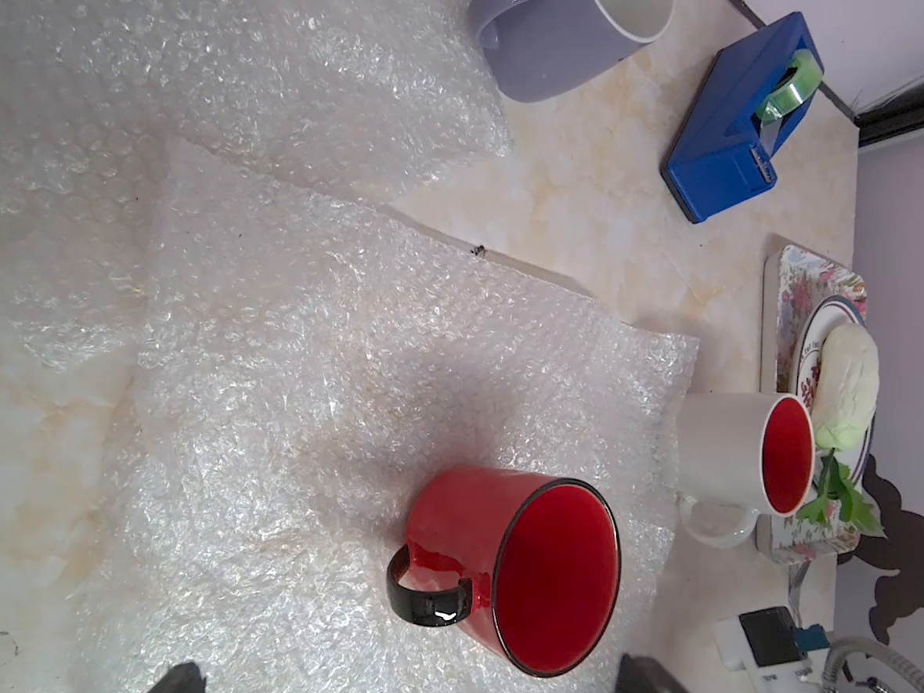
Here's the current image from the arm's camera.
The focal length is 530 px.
> Comparing the white mug at (x=742, y=434) with the bubble wrap at (x=351, y=359), which is smaller in real life?
white mug
> In camera-relative terms, what left/right, up/down and forward/back movement carries the bubble wrap at (x=351, y=359) to the position of the red mug at (x=487, y=578)? Give it in centimeters.
right by 6.6, then down by 9.6, then back by 4.8
> Taking the bubble wrap at (x=351, y=359) as the reference point, is the white mug at (x=742, y=434) to the right or to the left in the picture?
right
> quick depth q: does the white mug at (x=742, y=434) need to go farther from the cam or closer to the cam to get to the red mug at (x=487, y=578)?
closer
> Which way in the image, up or down, should the robot move the red mug at (x=487, y=578) to put it at the white mug at (x=742, y=434)?
up
